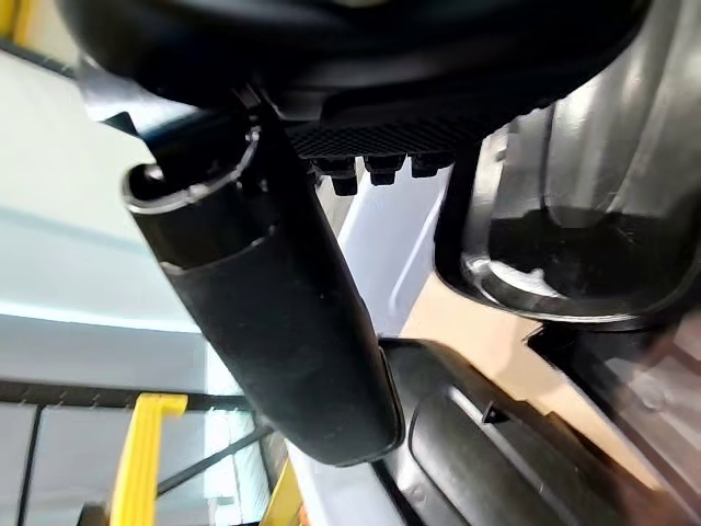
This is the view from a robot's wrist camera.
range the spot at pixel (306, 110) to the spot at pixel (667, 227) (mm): 175
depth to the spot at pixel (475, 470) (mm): 224
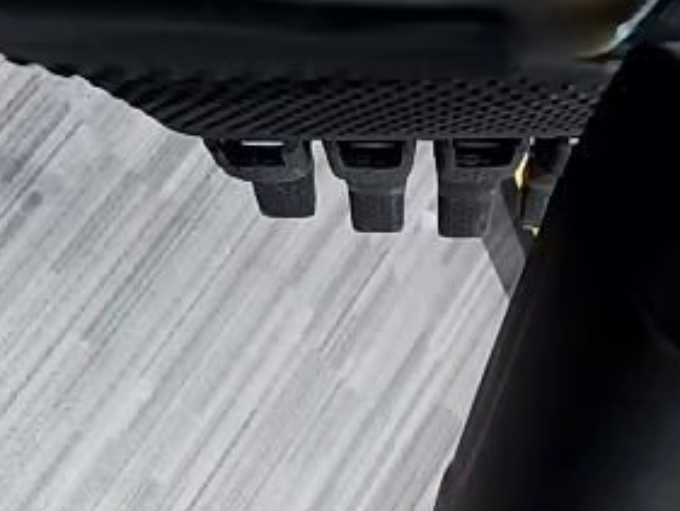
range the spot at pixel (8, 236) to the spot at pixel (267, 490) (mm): 591
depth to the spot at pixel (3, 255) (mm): 729
